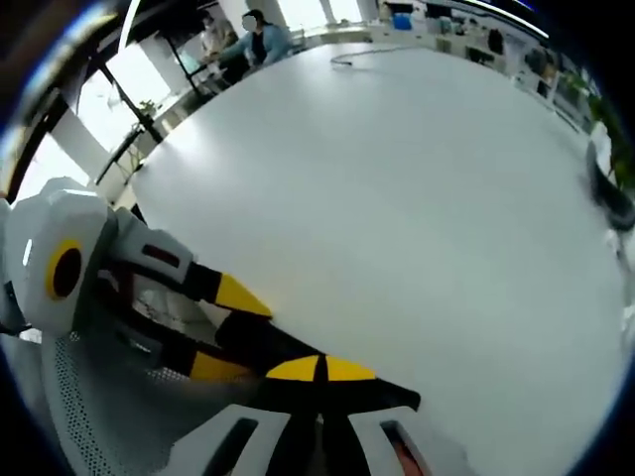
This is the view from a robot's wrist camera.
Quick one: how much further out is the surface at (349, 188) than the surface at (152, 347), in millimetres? 99
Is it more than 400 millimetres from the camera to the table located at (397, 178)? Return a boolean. False
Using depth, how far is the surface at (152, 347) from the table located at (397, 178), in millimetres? 238
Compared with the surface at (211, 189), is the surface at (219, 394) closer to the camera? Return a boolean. True
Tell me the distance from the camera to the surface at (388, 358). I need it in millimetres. 122
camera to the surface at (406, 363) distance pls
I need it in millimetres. 117
